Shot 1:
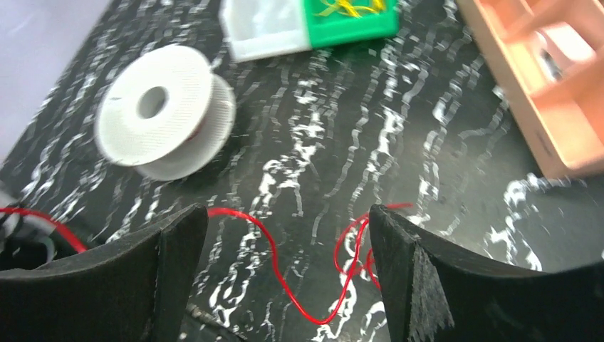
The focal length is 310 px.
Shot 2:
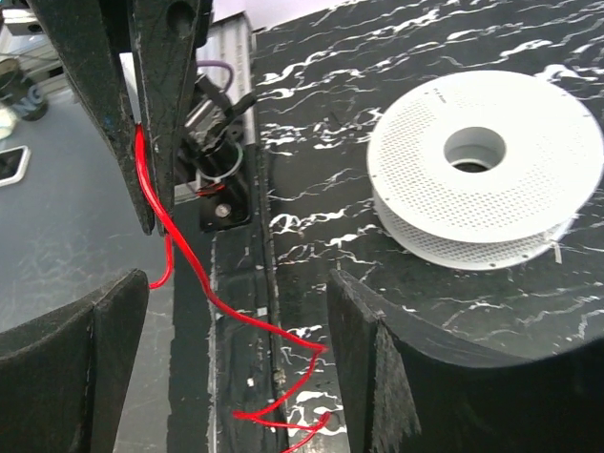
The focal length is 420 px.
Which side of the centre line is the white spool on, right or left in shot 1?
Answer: Left.
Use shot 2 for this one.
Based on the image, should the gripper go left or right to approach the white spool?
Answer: Right.
